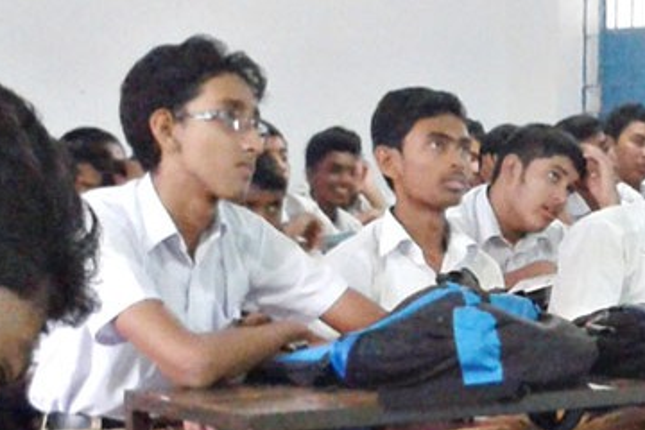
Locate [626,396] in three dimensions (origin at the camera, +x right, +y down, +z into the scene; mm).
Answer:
(480, 288, 2451)

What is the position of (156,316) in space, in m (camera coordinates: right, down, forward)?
(-0.26, 0.16, 2.46)

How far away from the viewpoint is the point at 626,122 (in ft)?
19.8

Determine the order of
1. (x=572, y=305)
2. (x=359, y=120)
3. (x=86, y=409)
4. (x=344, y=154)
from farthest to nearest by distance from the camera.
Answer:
(x=359, y=120) → (x=344, y=154) → (x=572, y=305) → (x=86, y=409)

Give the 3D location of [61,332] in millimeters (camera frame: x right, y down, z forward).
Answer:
(-427, 193, 2620)

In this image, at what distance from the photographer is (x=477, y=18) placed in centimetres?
816

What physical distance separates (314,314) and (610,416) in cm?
60

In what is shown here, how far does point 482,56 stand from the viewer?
26.9 ft

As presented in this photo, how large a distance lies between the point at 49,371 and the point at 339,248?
3.33 ft

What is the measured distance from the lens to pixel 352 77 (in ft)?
25.3

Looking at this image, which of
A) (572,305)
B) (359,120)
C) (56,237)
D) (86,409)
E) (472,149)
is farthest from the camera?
(359,120)

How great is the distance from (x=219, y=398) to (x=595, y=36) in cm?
639

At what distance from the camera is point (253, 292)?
289 cm

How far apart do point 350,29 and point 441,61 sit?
59 centimetres

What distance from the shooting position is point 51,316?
3.07 feet

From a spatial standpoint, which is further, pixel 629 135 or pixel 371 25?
pixel 371 25

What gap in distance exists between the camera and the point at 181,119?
2792 millimetres

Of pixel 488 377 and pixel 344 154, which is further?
pixel 344 154

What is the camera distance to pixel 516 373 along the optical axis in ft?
7.65

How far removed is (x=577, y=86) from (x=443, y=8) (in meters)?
0.89

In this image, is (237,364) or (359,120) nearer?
(237,364)

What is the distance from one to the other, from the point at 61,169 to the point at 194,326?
1857 millimetres

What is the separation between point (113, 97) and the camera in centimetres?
702
